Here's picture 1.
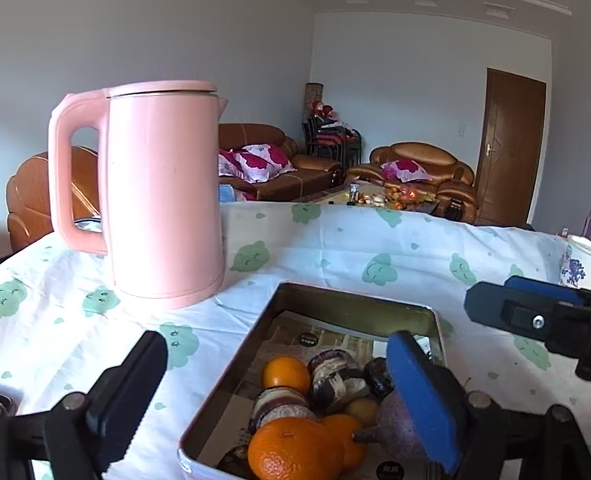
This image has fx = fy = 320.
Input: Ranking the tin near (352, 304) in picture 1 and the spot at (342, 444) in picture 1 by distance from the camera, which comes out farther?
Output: The tin near (352, 304) in picture 1
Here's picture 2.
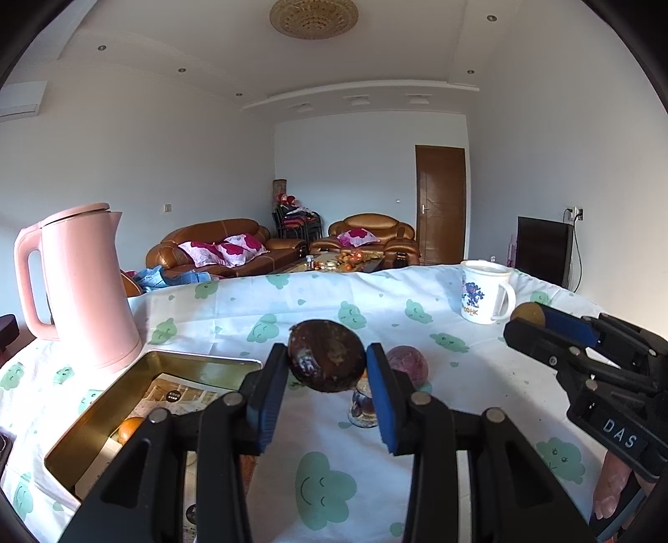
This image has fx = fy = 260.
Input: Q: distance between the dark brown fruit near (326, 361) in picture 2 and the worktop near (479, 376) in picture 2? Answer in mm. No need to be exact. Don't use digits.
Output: Two hundred forty-four millimetres
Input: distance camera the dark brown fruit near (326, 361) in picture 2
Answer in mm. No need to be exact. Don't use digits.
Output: One hundred seven millimetres
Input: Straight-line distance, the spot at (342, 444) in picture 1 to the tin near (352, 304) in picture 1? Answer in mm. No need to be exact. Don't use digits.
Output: One hundred sixty-two millimetres
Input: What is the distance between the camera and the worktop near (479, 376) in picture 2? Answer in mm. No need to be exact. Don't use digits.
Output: Two hundred fifty-one millimetres
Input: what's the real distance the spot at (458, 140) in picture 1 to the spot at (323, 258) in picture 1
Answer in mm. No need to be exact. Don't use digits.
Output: Four thousand one hundred eighty-four millimetres
